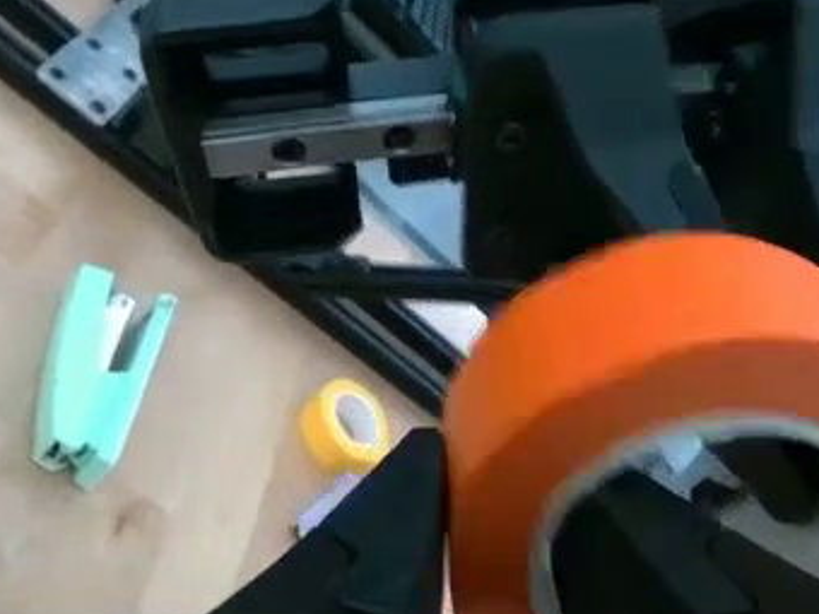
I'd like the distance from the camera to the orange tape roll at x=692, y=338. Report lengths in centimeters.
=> Around 8.0 centimeters.
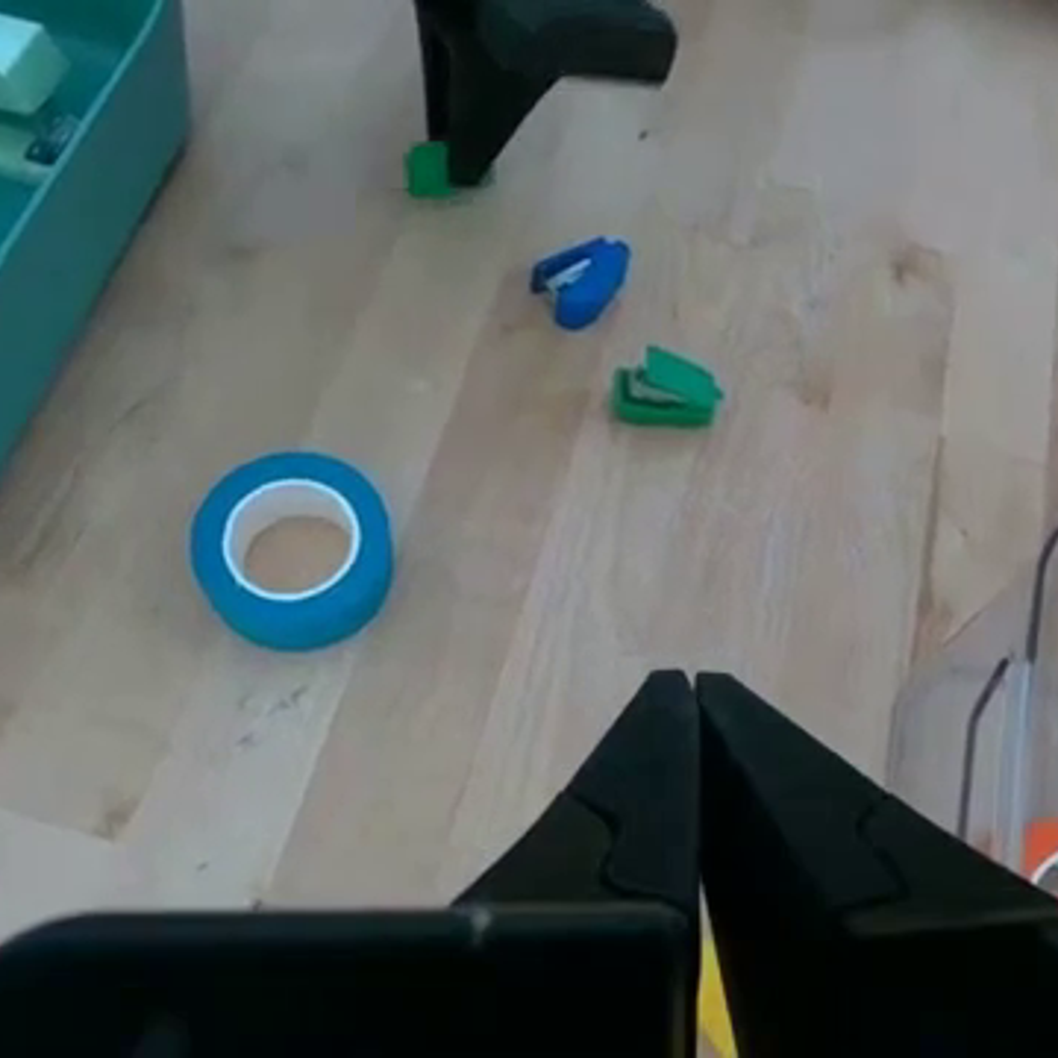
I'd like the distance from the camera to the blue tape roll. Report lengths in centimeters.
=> Around 31.1 centimeters.
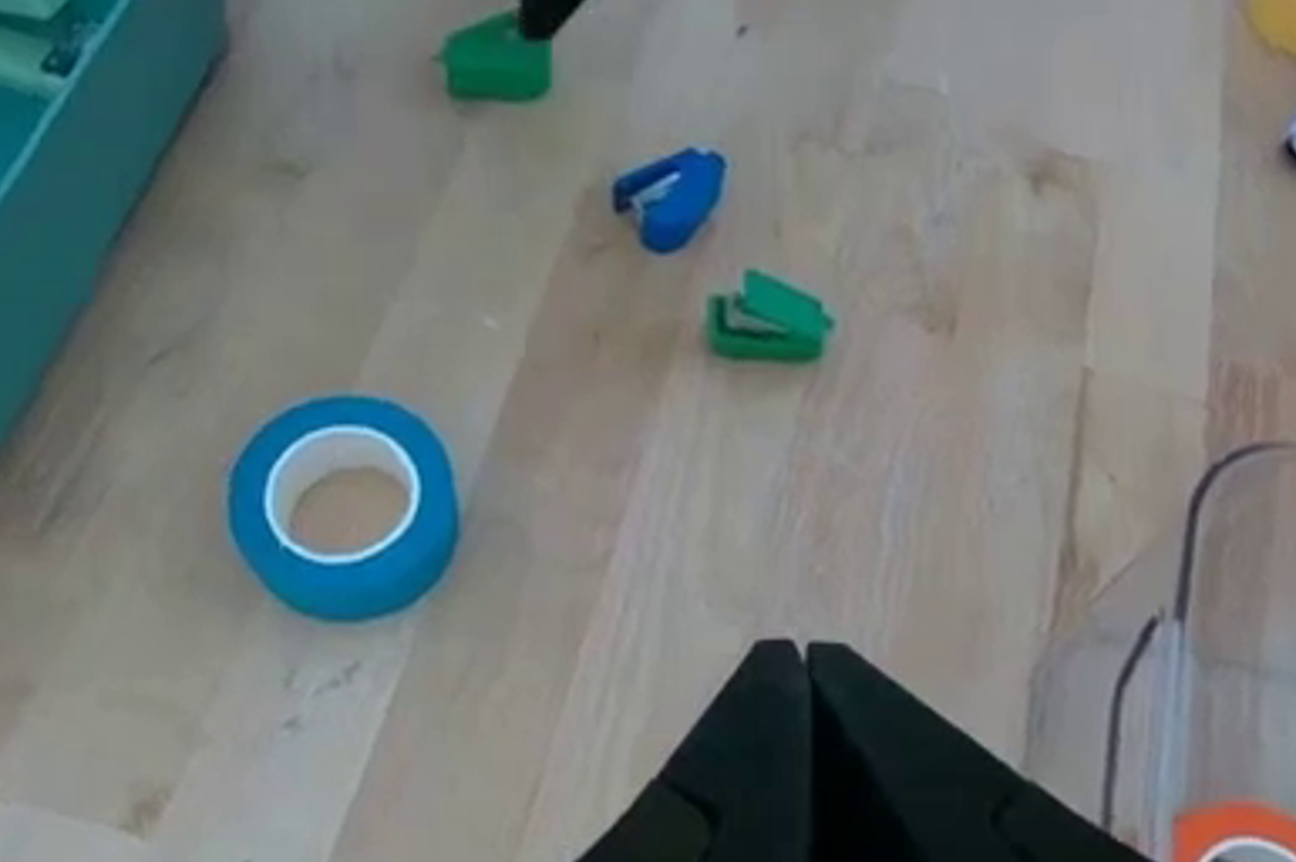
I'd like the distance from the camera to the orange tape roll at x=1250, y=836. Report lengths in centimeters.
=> Around 29.6 centimeters.
